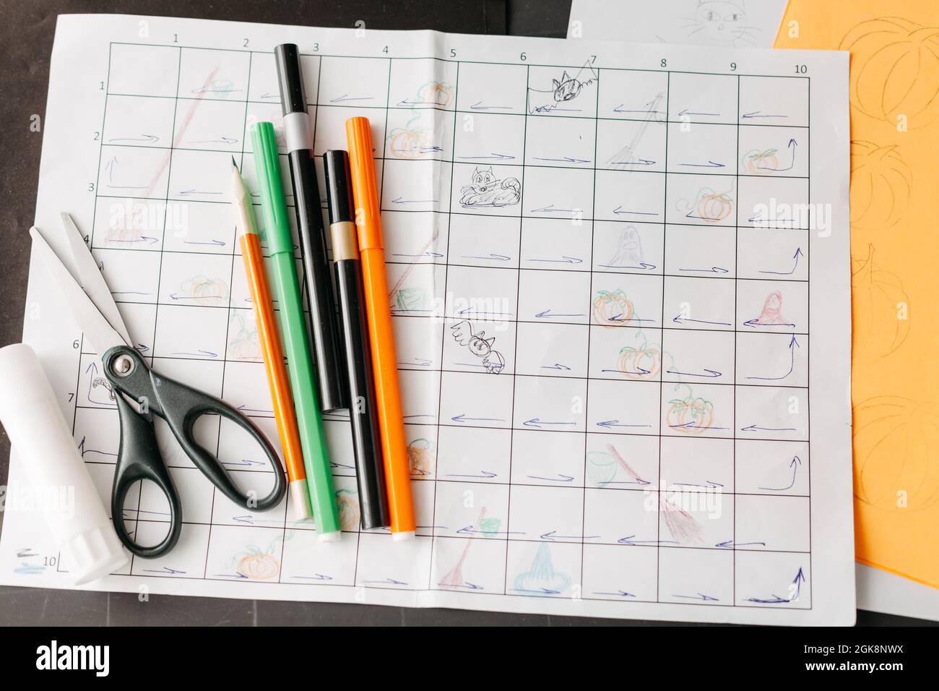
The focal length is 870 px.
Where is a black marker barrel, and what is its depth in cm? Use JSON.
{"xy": [310, 230], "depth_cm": 31.8}
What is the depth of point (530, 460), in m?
0.321
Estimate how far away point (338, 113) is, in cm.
33.2
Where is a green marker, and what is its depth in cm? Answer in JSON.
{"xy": [296, 331], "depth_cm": 31.5}
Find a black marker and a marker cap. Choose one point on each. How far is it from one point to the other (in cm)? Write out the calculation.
Black marker: at (354, 342), depth ≈ 31.3 cm
Marker cap: at (365, 183), depth ≈ 31.9 cm
Difference in the image plane ≈ 5.9 cm
Depth difference = 31.9 − 31.3 = 0.6 cm
Total distance = √(difference in the image plane² + depth difference²) = √(5.9² + 0.6²) = 5.9 cm
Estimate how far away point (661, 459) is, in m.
0.322
